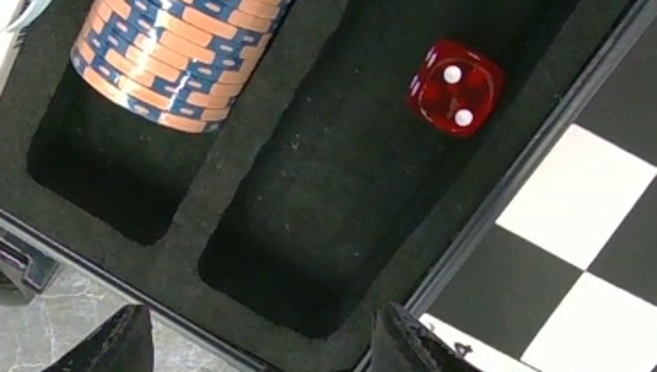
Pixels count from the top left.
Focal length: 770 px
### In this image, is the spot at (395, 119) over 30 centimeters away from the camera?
no

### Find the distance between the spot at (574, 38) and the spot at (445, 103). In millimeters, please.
32 millimeters

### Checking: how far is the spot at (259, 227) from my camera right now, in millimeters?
217 millimeters

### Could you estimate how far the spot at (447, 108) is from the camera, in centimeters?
18.7 centimeters

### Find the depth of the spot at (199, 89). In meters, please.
0.169 meters

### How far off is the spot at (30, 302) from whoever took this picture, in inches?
10.6 inches

